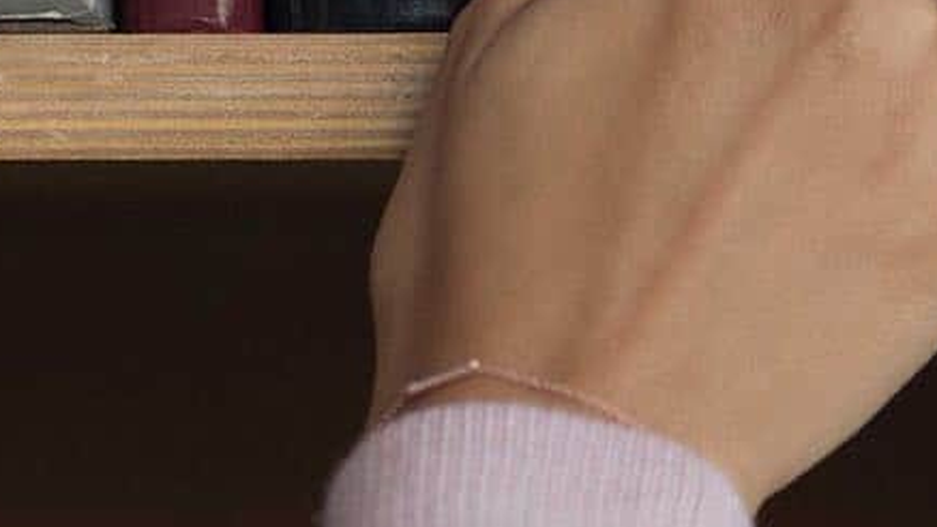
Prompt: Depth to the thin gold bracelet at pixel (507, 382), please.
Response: approximately 56.7 cm

